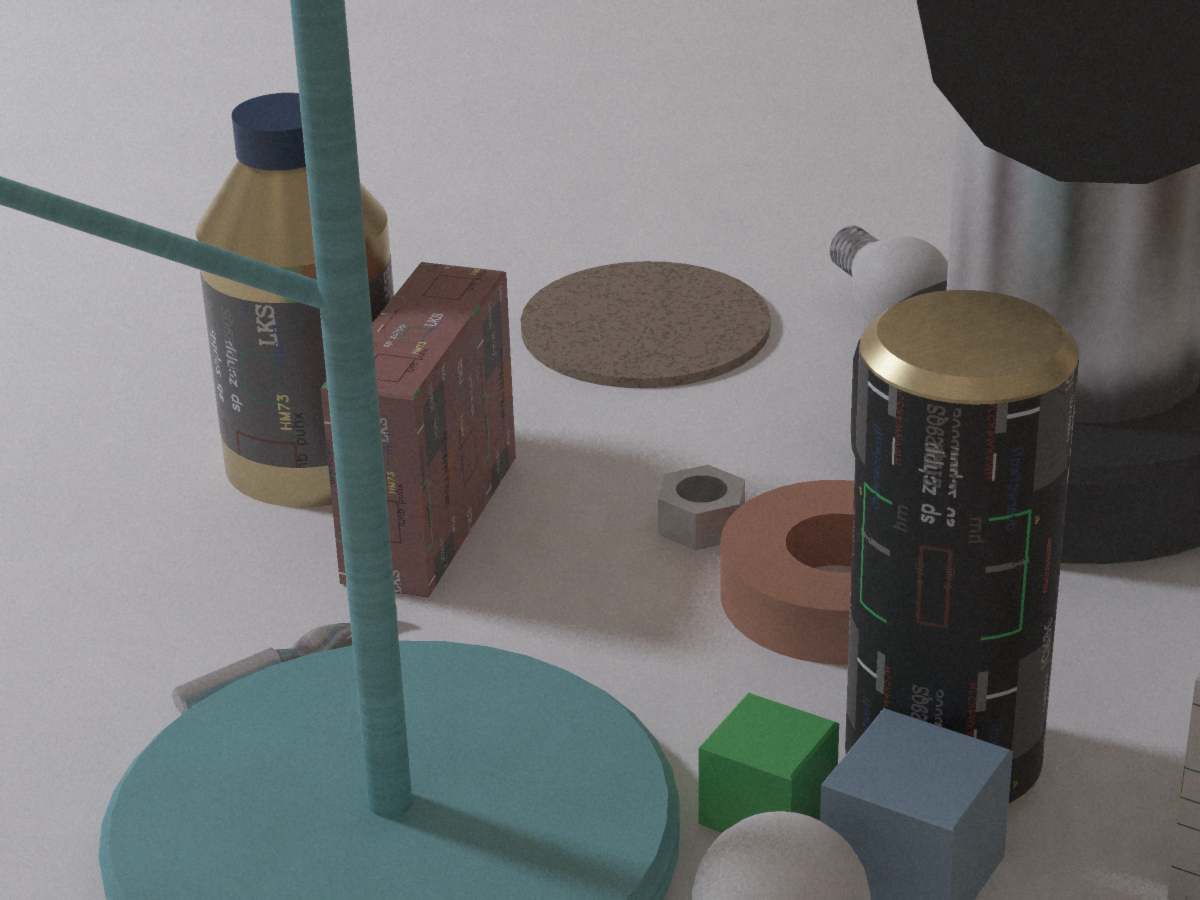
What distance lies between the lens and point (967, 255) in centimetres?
73.2

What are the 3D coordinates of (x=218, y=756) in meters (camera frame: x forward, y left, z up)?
(0.636, 0.102, -0.082)

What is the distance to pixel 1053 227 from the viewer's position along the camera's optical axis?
702mm

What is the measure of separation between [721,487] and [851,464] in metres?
0.05

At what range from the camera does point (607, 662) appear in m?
0.69

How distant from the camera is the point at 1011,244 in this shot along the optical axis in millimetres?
713

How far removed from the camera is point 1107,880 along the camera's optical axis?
1.986 feet

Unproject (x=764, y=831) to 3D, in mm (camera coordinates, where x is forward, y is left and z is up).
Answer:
(560, -39, -90)

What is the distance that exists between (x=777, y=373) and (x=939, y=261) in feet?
0.23

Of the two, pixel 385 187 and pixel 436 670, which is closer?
pixel 436 670

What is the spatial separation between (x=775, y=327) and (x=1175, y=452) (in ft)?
0.62

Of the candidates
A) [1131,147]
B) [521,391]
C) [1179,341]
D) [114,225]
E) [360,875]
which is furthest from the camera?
[521,391]

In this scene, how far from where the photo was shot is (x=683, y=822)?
0.63 m

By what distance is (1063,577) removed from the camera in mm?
723

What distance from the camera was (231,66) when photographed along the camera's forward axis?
3.596 feet

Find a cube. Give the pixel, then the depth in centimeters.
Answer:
(764, 763), 60.6 centimeters

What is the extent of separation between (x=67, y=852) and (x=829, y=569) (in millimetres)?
245

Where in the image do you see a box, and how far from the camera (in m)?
(438,415), 0.708 m

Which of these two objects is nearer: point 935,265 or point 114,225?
point 114,225
